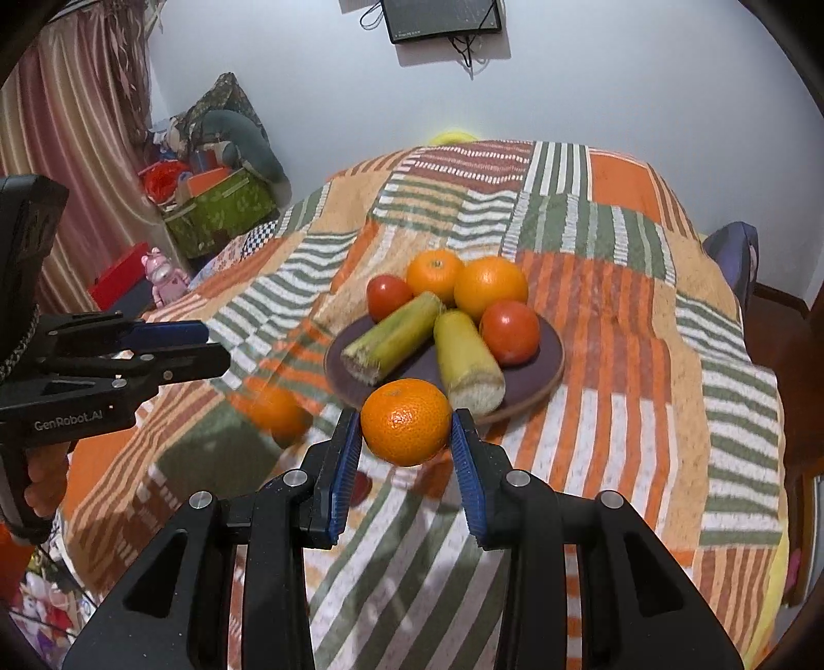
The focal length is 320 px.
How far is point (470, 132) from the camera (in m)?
1.000
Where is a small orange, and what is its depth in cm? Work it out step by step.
Pixel: (405, 417)
Edges: (363, 435), (451, 409)
Apparent size = √((451 - 363)² + (435 - 409)²) = 92 px
True size ≈ 3.2 cm
Distance = focal length × true size / apparent size = 320 × 3.2 / 92 = 11.1 cm
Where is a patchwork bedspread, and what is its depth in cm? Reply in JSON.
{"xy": [662, 410], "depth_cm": 17.1}
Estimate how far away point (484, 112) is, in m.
0.922
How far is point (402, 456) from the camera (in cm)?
10.3
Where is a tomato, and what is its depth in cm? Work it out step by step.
Pixel: (510, 329)
Edges: (496, 302), (528, 360)
Apparent size = √((528 - 496)² + (360 - 302)²) = 66 px
True size ≈ 5.0 cm
Distance = focal length × true size / apparent size = 320 × 5.0 / 66 = 24.2 cm
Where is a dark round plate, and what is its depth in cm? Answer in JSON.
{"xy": [533, 380], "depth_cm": 20.8}
